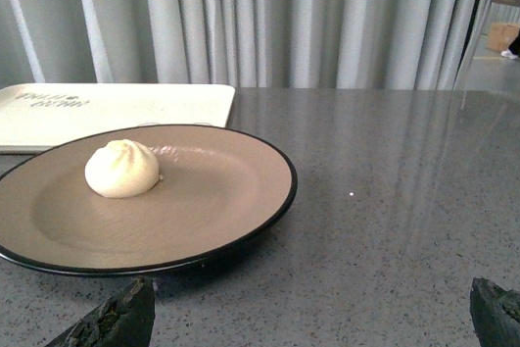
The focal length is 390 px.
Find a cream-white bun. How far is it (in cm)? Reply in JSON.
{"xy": [120, 170], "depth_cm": 30.5}
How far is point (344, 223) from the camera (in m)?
0.33
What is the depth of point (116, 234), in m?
0.28
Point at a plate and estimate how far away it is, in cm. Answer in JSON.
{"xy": [227, 184], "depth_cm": 33.4}
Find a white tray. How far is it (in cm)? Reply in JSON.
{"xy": [23, 118], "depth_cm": 55.8}
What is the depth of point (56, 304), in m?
0.25
